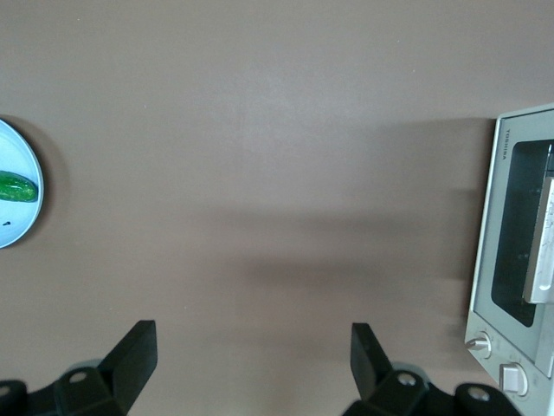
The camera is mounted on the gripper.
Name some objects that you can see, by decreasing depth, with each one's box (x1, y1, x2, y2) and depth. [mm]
light blue plate: [0, 120, 44, 249], 540 mm
green cucumber: [0, 171, 38, 202], 530 mm
silver toaster oven: [466, 104, 554, 416], 429 mm

